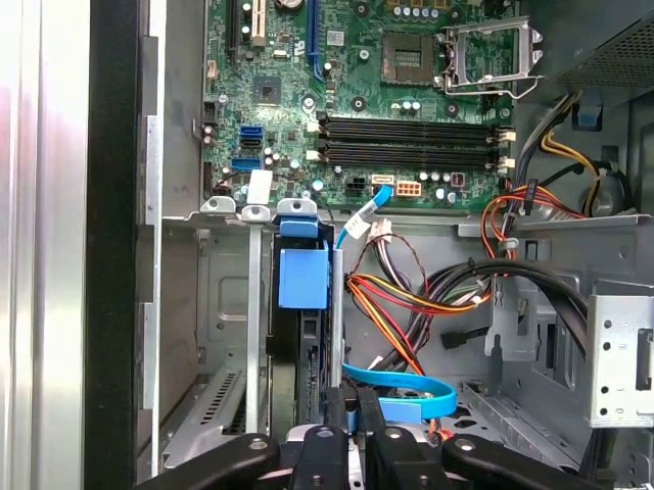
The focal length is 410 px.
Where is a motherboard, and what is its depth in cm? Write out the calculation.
Pixel: (325, 97)
Edges: (203, 105), (511, 105)
Size in pixels = 511 - 203 = 308 px
Real size ≈ 24.4 cm
Distance from the camera = focal length * real size / size in pixels = 410 * 24.4 / 308 = 32.5 cm
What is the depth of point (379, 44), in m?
0.319
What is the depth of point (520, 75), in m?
0.301
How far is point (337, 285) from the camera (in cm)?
18.9
